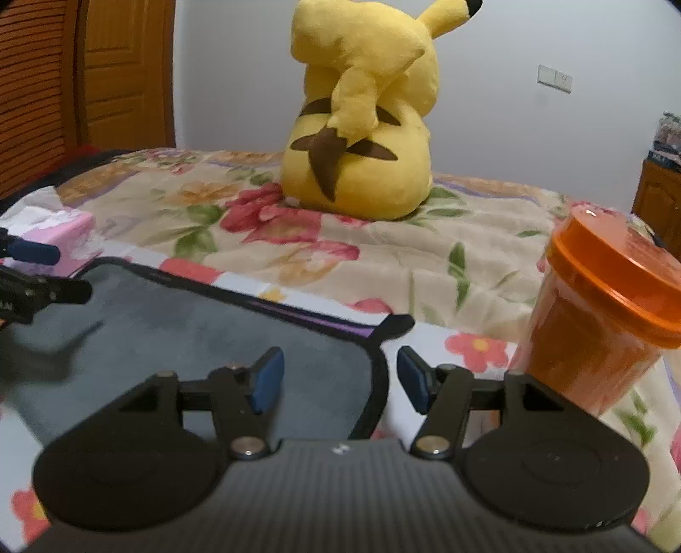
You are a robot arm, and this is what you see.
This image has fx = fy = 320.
Out of point (362, 261) and the orange lidded jar at (604, 315), closest to the camera is the orange lidded jar at (604, 315).
Between point (459, 132) and point (321, 403), the lens is nearest to point (321, 403).
The range from the camera to point (410, 49) is 32.0 centimeters.
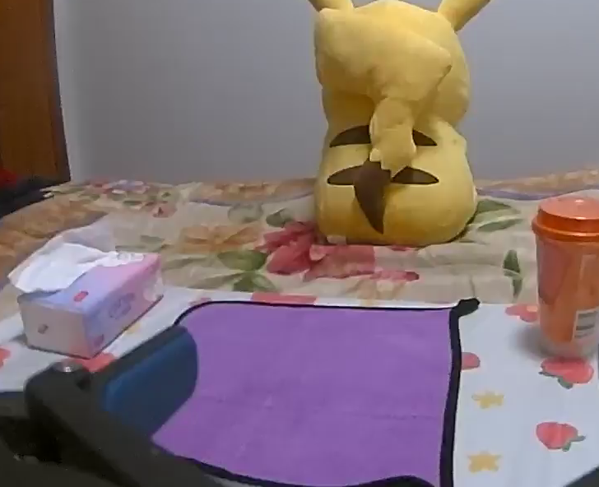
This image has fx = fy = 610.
Out of point (211, 374) and point (240, 172), closest to the camera is point (211, 374).
Between point (183, 33) and point (347, 207), the lens is nearest to point (347, 207).
The range from the camera to point (498, 103) is 174.0 centimeters.
